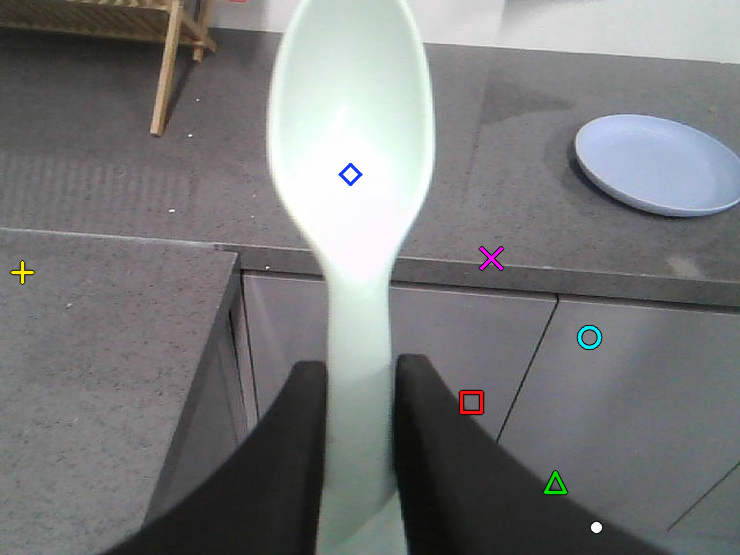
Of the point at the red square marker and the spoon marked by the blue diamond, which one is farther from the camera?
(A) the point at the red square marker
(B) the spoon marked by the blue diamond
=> A
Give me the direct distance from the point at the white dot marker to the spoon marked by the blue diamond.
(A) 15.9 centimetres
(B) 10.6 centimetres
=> B
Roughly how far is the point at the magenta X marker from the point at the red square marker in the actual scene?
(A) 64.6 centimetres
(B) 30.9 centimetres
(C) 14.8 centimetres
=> B
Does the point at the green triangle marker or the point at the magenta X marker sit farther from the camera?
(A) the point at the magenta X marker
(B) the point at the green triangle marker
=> B
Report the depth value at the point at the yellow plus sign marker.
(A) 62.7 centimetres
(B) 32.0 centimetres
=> A
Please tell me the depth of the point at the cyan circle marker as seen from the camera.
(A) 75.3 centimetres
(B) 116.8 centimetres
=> A
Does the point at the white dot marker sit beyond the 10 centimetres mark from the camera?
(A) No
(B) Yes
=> A
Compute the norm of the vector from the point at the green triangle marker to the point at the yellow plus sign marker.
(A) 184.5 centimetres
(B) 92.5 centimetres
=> B
